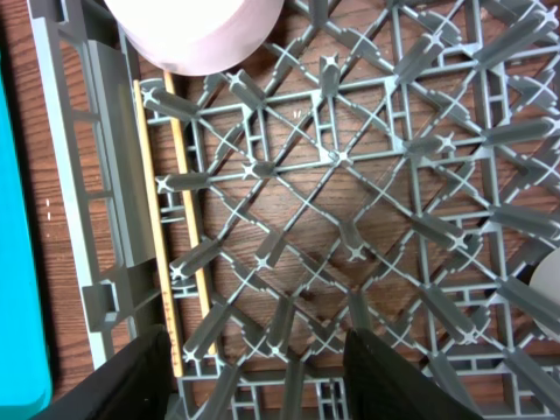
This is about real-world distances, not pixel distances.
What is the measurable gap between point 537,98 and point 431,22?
0.285 feet

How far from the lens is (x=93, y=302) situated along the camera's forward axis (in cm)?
22.8

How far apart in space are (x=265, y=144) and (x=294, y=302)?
125mm

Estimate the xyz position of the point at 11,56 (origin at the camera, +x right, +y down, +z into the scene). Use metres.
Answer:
(-0.239, -0.137, 0.319)

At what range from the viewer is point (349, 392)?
3.68 inches

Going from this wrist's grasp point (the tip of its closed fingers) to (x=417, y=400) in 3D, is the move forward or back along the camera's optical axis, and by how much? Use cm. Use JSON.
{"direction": "back", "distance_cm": 3.5}

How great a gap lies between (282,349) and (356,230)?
9.5 centimetres

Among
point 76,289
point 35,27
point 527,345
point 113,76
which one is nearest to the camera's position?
point 35,27

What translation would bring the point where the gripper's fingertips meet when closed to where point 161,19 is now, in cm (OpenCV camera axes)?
(-6.1, -14.2, 11.4)

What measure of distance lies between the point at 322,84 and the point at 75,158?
0.522 ft

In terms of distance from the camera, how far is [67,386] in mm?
348

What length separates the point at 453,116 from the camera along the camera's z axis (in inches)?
10.50

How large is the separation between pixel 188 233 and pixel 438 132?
0.207 meters

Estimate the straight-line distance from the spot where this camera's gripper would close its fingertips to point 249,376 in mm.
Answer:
242

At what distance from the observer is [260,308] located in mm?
315

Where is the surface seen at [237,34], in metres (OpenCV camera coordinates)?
(-0.026, -0.105, 0.223)

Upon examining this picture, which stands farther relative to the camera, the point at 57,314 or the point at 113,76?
the point at 57,314

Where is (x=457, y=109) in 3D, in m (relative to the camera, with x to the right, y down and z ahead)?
(0.119, -0.068, 0.260)

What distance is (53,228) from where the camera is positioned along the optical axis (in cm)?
33.2

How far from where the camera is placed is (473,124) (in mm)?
267

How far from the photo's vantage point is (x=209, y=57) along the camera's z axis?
0.233 m

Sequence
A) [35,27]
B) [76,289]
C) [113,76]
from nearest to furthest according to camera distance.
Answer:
[35,27]
[113,76]
[76,289]

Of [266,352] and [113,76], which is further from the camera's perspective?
[266,352]

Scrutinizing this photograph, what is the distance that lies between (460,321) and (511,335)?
0.079 metres

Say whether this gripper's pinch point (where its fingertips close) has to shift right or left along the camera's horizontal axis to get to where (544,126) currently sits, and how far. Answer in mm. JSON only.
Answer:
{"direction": "right", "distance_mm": 140}

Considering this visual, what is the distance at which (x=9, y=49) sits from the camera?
0.318 m

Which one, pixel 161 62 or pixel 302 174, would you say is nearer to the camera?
pixel 161 62
